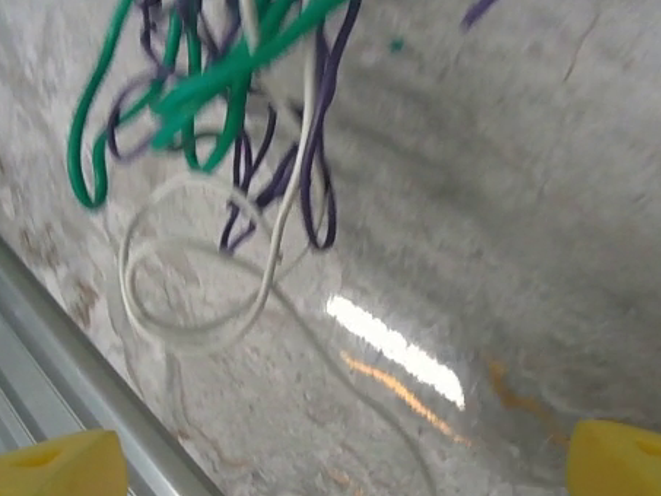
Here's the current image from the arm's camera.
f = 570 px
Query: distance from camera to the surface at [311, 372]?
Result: Depth: 0.16 m.
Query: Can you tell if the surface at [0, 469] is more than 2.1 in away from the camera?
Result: yep
